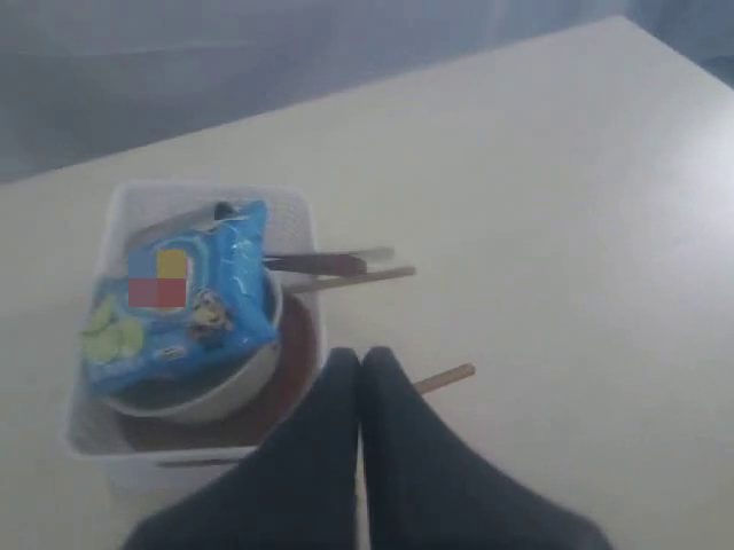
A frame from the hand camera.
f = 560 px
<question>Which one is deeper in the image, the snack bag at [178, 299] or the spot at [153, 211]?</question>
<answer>Probably the spot at [153, 211].</answer>
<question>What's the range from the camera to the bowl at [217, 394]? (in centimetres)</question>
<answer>Looks like 32.9 centimetres.</answer>
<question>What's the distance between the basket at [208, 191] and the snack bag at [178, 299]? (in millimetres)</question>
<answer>Around 133 millimetres.</answer>
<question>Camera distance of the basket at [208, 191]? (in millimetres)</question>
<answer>The camera is 459 millimetres from the basket at [208, 191].</answer>
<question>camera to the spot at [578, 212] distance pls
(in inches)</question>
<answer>I'd estimate 25.2 inches.</answer>
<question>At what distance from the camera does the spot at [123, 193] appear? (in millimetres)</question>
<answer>About 437 millimetres from the camera.</answer>
